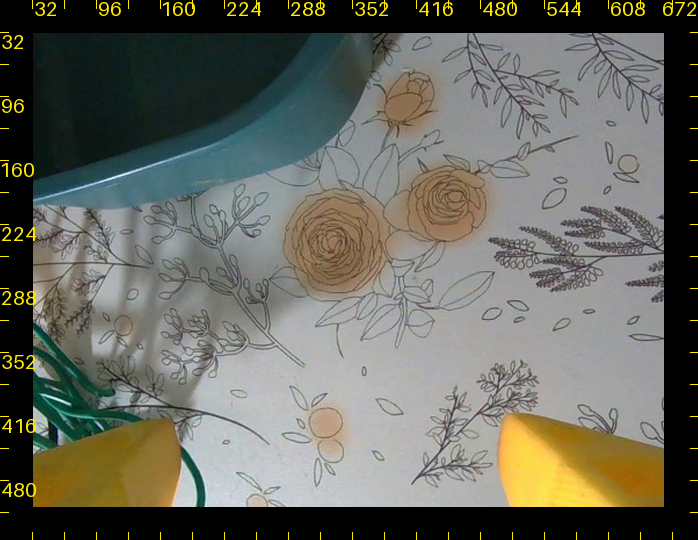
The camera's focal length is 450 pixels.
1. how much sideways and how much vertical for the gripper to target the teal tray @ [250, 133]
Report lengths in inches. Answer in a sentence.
Move 0.8 inches to the left and 2.2 inches up to align with the teal tray @ [250, 133].
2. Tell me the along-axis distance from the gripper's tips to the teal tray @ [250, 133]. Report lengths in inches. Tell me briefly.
Around 1.5 inches to go.
